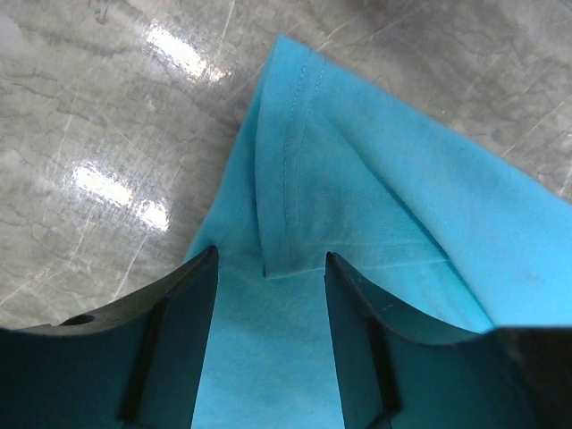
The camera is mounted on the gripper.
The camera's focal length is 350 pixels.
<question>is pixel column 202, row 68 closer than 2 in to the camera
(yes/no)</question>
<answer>No.</answer>
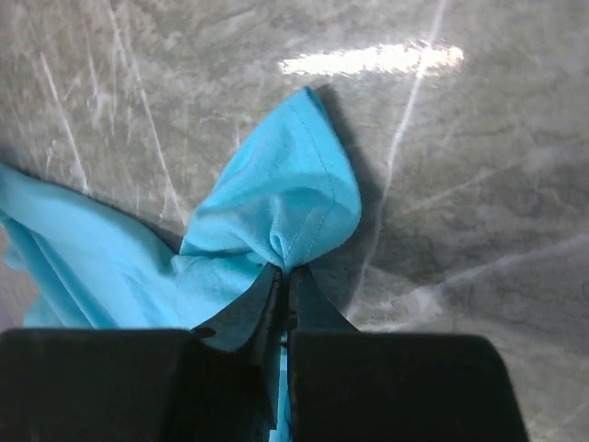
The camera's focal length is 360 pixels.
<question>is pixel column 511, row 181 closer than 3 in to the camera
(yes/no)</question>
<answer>No.</answer>
